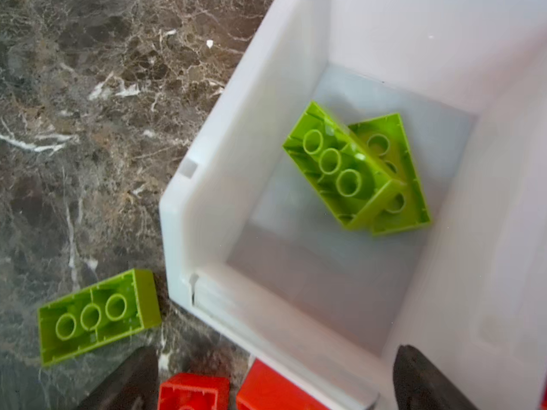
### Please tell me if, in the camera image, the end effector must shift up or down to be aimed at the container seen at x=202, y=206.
For pointing at the container seen at x=202, y=206, the required shift in the wrist image is up.

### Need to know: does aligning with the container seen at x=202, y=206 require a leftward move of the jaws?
yes

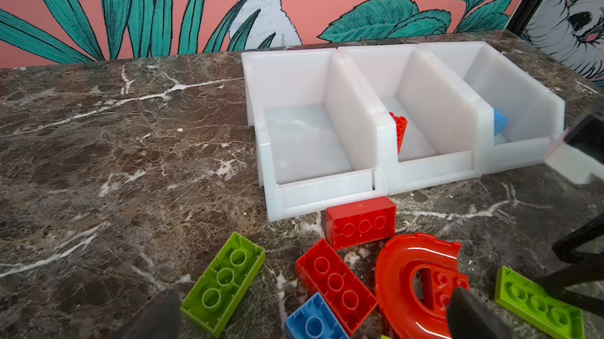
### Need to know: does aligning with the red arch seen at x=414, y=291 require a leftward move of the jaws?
no

